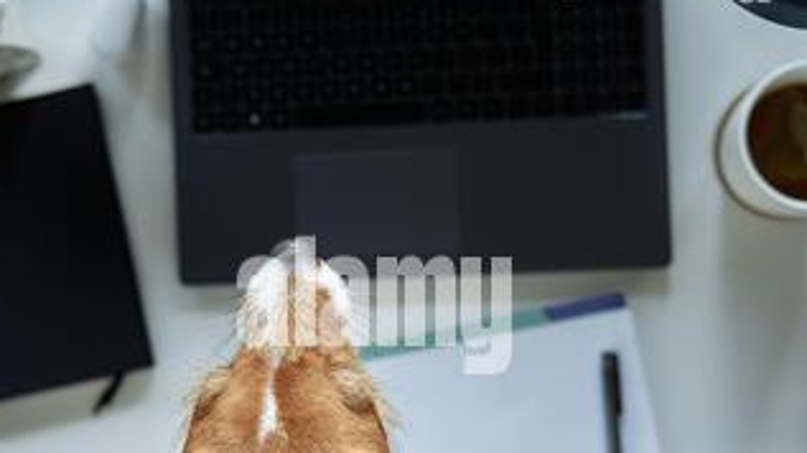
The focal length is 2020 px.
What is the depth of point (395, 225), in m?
1.42
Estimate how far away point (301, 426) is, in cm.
117.5
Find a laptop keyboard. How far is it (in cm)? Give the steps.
Pixel: (418, 52)
Endpoints: (194, 62), (642, 41)
Size in the image = √((642 − 194)² + (62 − 41)²) = 448 px
Real size ≈ 31.1 cm
Distance from the camera = focal length × real size / size in the image = 2020 × 31.1 / 448 = 140.2 cm
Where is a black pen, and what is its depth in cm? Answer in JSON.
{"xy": [614, 444], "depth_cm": 140.3}
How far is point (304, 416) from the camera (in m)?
1.18
